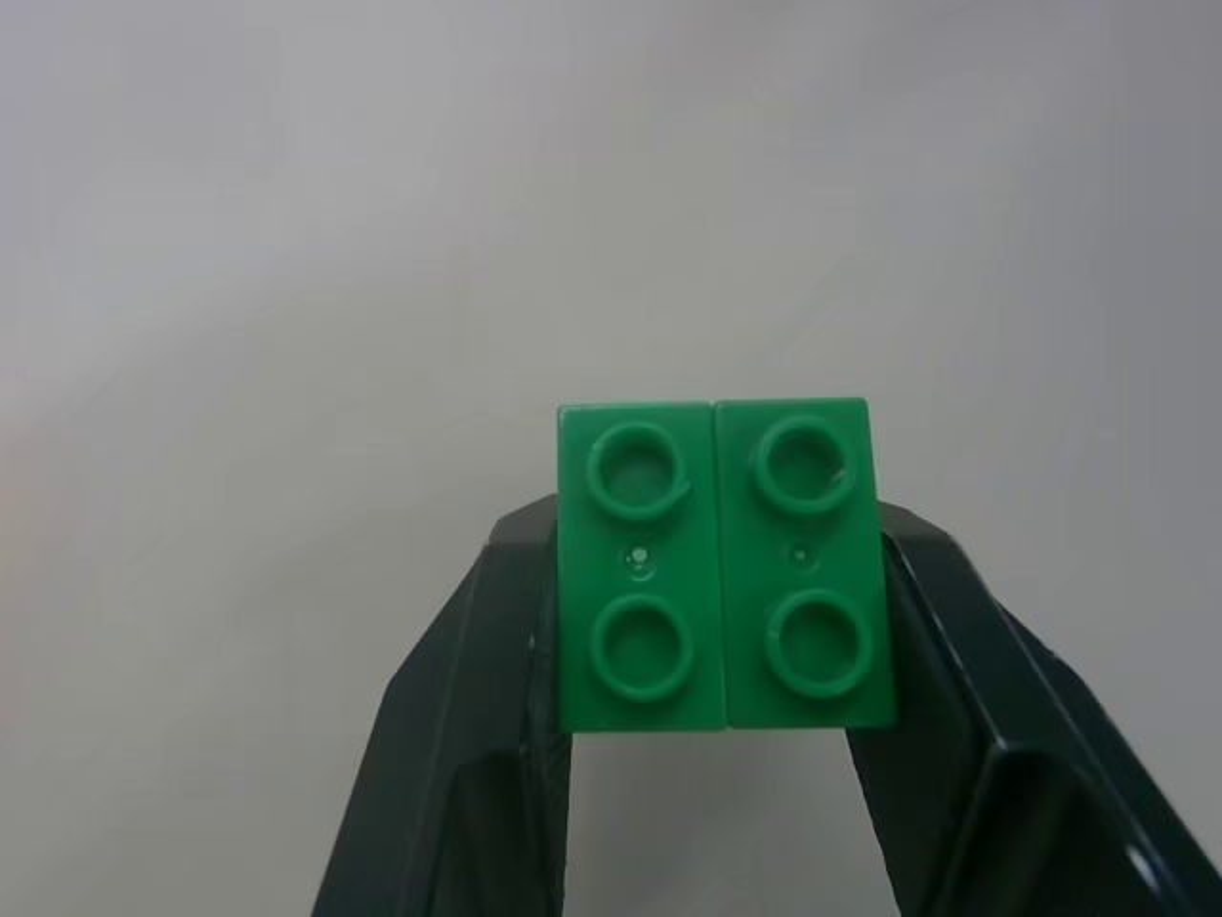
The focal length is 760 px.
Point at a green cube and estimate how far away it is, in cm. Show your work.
Position in the image: (638, 476)
Edges: (637, 406), (642, 731)
Span in the image = sqrt((642 - 637)**2 + (731 - 406)**2) = 325 px
Real span ~ 3.3 cm
Distance from the camera = focal length * real span / span in the image = 760 * 3.3 / 325 = 7.7 cm
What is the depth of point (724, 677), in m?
0.07
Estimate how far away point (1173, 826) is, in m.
0.06
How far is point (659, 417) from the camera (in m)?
0.08
